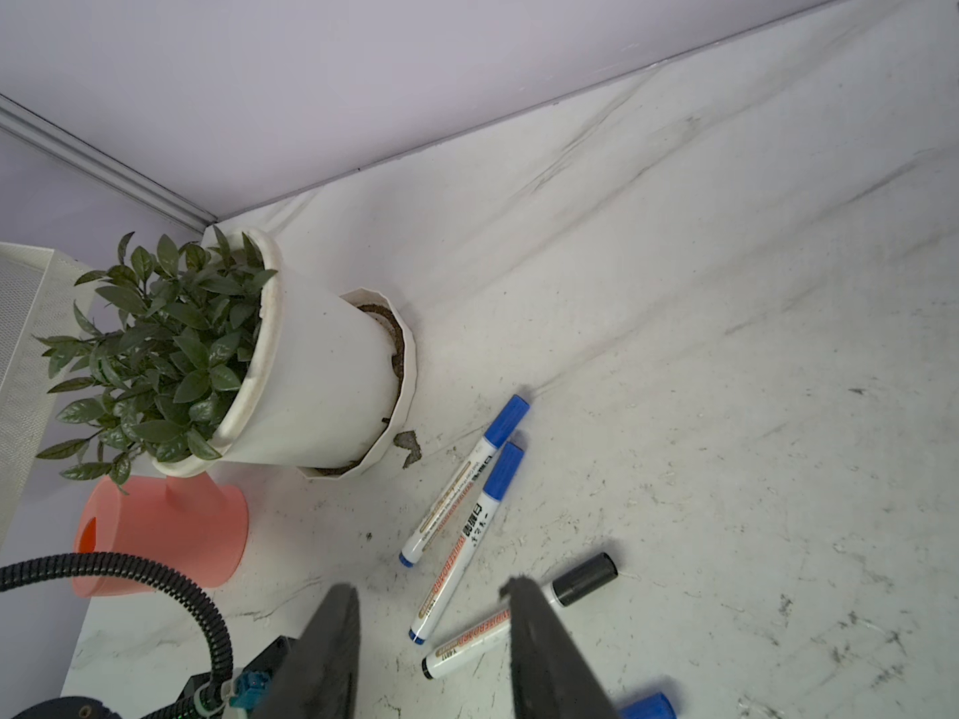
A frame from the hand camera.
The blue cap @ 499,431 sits twenty-one centimetres from the gripper's fingertips.
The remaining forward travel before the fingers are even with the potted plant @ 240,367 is eighteen centimetres.
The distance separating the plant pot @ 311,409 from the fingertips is twenty-three centimetres.
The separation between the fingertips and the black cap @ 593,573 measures nineteen centimetres.
